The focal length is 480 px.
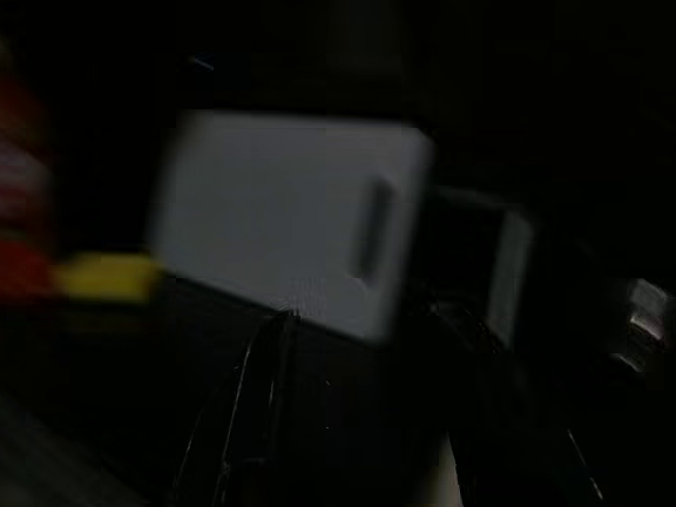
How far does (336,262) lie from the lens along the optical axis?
0.481 metres

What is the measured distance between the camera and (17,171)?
39.9cm

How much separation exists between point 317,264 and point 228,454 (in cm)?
42.0

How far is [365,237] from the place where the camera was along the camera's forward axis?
0.466 meters

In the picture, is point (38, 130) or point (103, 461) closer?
point (103, 461)

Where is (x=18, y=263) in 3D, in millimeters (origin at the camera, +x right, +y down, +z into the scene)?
(-288, 9, 418)

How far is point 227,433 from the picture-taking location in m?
0.072

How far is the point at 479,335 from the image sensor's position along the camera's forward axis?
92 millimetres

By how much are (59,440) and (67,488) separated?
3.5 cm

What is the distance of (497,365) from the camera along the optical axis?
3.32 inches

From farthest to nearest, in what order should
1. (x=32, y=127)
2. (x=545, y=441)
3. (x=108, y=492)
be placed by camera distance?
1. (x=32, y=127)
2. (x=108, y=492)
3. (x=545, y=441)

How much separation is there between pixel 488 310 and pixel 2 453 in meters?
0.381

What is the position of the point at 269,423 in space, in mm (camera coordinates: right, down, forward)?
(-11, 26, 74)

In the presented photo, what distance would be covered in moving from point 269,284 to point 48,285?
0.211 m

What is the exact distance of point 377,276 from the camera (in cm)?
45.7

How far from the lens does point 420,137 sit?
446mm

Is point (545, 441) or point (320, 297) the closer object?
point (545, 441)

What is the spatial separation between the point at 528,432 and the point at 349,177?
418 millimetres

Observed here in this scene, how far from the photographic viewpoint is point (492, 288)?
431 mm

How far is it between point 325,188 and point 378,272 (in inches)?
4.11

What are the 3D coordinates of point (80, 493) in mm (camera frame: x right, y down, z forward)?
(-146, 136, 264)

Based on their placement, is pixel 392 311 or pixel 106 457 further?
pixel 392 311

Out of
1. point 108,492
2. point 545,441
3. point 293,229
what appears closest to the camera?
point 545,441
